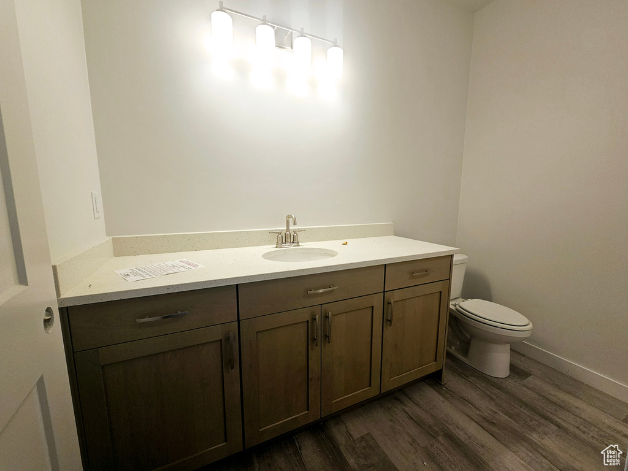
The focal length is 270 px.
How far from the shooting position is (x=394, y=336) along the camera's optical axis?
1.51m

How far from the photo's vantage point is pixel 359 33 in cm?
183

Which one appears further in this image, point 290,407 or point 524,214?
point 524,214

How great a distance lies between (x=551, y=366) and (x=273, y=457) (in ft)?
6.55

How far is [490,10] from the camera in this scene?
7.02 feet

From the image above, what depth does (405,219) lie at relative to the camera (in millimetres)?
2223

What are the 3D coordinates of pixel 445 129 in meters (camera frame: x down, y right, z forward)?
(-0.89, 1.11, 2.30)

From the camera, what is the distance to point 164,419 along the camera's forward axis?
1.03 meters

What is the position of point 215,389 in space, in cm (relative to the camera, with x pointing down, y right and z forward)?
(62, -39, 109)

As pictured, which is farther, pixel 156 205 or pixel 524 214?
pixel 524 214

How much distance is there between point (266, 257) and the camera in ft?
4.96

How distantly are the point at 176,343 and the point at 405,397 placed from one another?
136 cm

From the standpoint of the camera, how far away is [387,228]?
2.10 m

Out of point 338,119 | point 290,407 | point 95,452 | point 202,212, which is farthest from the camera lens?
point 338,119

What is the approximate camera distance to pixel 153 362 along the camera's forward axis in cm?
98

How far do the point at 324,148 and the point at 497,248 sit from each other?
1638 millimetres

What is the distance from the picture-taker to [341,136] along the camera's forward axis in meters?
1.87

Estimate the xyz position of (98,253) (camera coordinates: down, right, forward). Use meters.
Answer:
(0.08, -0.93, 1.18)

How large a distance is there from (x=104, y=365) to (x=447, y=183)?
255cm

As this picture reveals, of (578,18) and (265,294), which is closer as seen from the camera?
(265,294)

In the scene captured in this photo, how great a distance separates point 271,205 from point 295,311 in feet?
2.44

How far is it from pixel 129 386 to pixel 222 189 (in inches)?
39.6

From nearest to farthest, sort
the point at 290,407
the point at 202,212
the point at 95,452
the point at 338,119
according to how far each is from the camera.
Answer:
the point at 95,452
the point at 290,407
the point at 202,212
the point at 338,119
